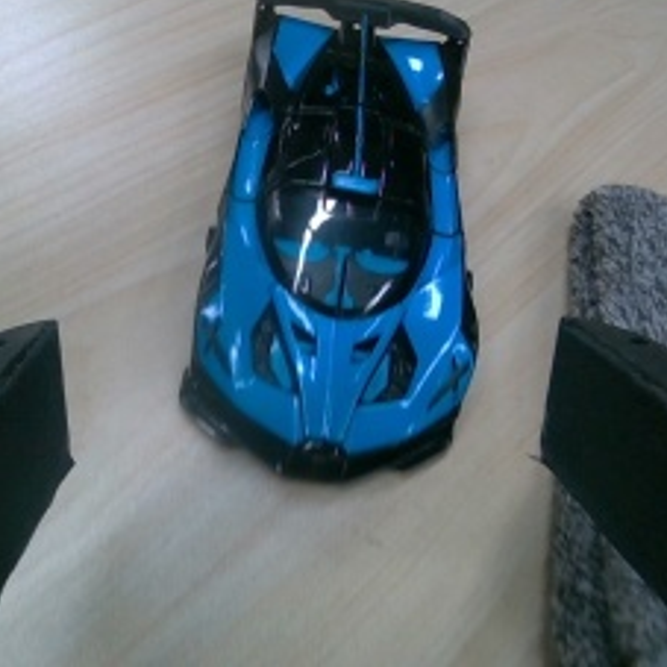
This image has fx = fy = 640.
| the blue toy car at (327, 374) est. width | 6.3 cm |
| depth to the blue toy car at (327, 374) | 14.6 cm |
